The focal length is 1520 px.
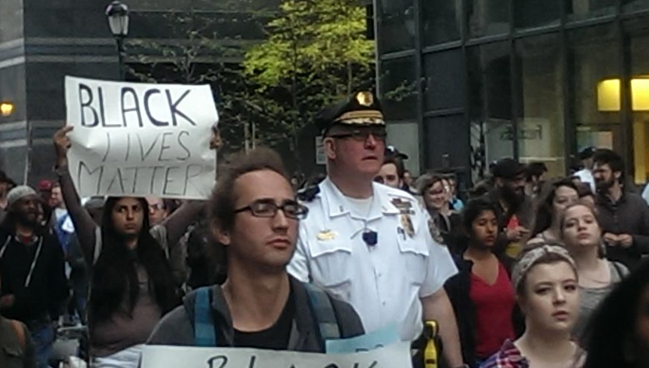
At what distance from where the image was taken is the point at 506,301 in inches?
336

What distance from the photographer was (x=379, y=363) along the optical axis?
175 inches

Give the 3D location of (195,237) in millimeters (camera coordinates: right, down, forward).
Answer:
(-982, 406, 11564)

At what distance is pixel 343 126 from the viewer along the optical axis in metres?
6.61

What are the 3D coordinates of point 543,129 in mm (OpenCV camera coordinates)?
(3486, -873, 24197)

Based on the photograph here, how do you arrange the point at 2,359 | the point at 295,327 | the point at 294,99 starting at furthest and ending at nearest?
1. the point at 294,99
2. the point at 2,359
3. the point at 295,327

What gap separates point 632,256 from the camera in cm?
1091

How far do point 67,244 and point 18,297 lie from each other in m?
2.72

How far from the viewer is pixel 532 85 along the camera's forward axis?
24477 mm

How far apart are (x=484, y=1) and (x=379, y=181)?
597 inches

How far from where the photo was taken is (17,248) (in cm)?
1134

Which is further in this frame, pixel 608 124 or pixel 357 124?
pixel 608 124

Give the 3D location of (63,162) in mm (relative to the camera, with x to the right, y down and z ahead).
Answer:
(-1503, -121, 8731)

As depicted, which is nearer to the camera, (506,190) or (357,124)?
(357,124)

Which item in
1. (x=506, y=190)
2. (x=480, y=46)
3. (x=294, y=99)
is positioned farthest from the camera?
(x=294, y=99)

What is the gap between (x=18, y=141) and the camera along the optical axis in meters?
38.4

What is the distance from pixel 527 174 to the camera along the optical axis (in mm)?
13639

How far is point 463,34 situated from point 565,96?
295 centimetres

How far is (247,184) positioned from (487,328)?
401 centimetres

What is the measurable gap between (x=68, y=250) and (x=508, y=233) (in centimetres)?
417

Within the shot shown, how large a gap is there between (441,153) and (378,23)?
10.3ft

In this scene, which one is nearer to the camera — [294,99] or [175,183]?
[175,183]

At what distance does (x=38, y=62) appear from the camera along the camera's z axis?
3785cm
